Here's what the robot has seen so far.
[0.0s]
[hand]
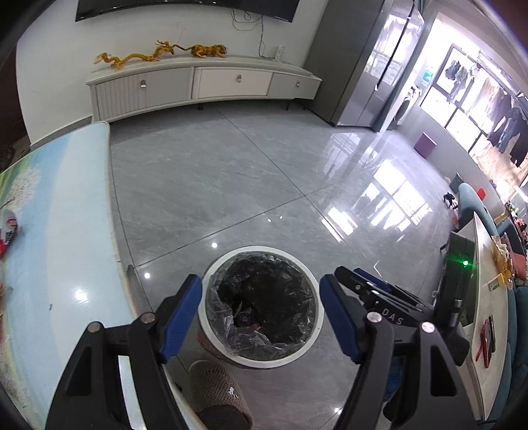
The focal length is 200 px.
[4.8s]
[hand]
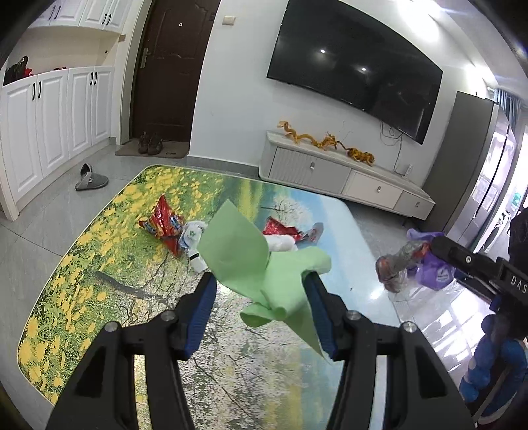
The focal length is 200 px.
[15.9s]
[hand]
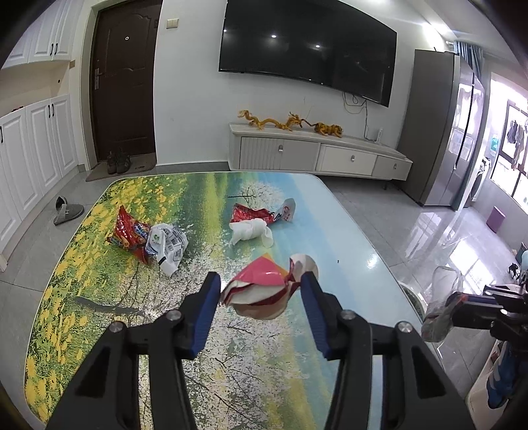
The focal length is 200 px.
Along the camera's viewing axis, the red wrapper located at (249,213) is 35.0 cm out.
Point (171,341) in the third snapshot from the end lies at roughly 6.6 cm from the camera.
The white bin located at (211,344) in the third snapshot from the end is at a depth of 29.8 cm.
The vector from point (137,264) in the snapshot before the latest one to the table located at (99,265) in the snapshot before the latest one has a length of 6.9 cm.
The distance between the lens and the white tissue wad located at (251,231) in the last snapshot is 31.4 cm.
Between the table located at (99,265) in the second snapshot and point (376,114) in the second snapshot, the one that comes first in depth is the table located at (99,265) in the second snapshot.
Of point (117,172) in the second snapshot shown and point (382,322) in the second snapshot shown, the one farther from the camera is point (117,172) in the second snapshot shown.
